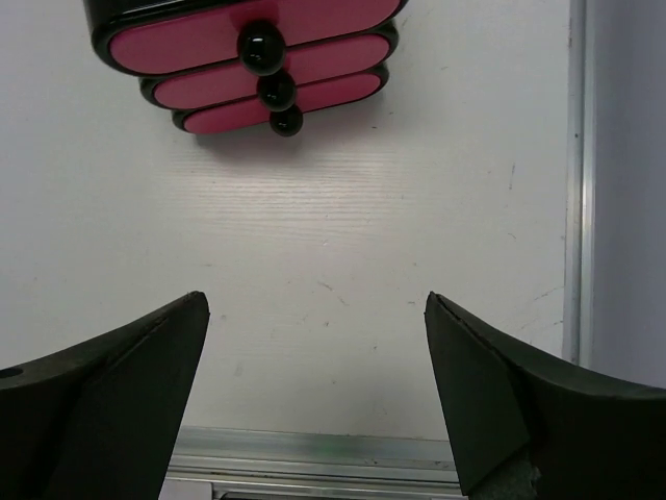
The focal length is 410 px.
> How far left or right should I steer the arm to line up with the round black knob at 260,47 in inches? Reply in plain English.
My estimate is 1.5 inches to the left.
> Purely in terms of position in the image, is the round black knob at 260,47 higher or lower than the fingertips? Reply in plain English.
The round black knob at 260,47 is higher in the image.
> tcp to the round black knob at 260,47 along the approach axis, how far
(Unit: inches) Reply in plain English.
Around 6.6 inches forward.
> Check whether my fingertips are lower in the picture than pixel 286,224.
Yes.
